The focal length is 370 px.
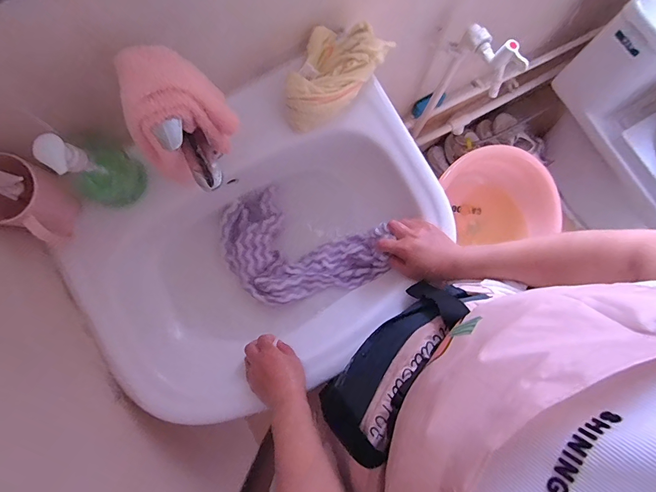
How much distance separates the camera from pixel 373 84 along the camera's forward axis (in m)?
0.59

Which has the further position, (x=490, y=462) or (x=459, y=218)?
(x=459, y=218)

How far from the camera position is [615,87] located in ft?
3.35

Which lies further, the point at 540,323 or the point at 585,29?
the point at 585,29

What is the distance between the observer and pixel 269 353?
0.53m

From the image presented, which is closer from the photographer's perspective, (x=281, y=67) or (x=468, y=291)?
(x=468, y=291)

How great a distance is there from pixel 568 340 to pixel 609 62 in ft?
3.68

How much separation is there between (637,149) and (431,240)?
36.67 inches

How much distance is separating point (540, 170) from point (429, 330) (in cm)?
76.0

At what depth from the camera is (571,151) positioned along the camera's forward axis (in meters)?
1.42

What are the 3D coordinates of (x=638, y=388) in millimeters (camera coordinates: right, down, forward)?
(155, 71, 183)

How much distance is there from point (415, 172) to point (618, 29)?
0.77 meters

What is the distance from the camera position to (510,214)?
3.485 feet

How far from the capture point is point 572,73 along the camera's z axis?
1.06 metres

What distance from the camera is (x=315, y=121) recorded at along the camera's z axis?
0.56m

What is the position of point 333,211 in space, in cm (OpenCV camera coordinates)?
(1.0, -6.2, 66.6)

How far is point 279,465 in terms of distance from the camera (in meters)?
0.40

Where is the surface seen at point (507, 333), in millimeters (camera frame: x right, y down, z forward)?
(120, 58, 244)

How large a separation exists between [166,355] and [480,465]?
52.3cm

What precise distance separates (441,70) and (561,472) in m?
1.02

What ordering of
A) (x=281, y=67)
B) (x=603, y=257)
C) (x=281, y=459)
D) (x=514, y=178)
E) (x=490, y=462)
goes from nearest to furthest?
1. (x=490, y=462)
2. (x=603, y=257)
3. (x=281, y=459)
4. (x=281, y=67)
5. (x=514, y=178)

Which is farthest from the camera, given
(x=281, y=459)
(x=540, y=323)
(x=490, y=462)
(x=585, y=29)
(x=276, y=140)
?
(x=585, y=29)

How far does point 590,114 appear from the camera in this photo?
44.26 inches
